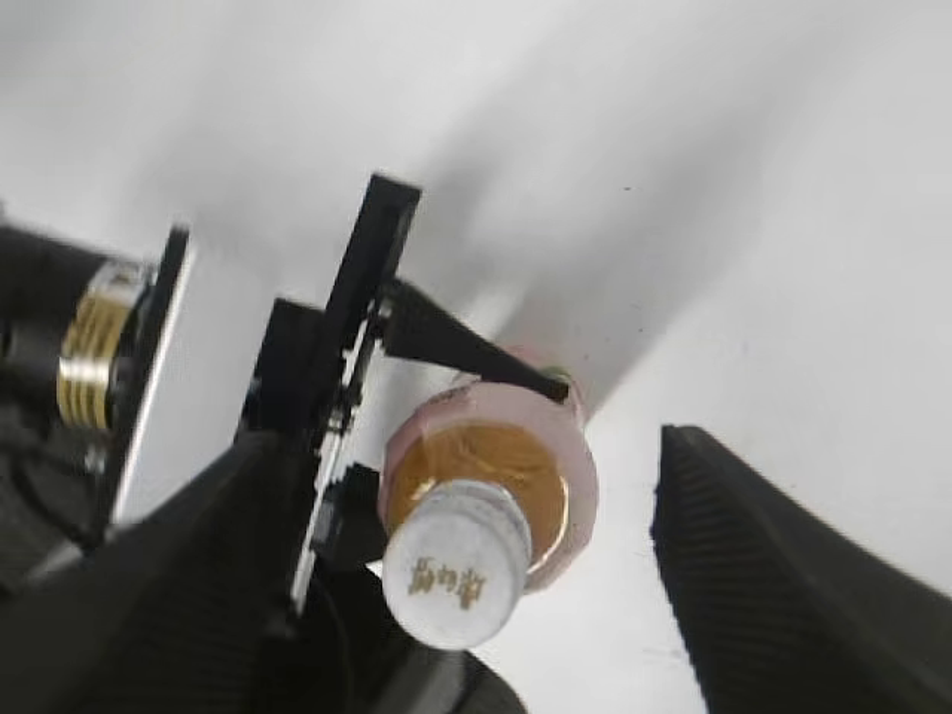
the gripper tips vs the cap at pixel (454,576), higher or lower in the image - higher
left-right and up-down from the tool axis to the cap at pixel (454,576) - 0.4 centimeters left / 3.5 centimeters down
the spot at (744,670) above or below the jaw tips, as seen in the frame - below
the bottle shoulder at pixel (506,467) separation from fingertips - 6.9 centimeters
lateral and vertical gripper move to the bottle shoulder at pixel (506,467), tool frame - 1.0 centimeters right / 3.7 centimeters down
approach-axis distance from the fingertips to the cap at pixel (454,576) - 1.6 centimeters
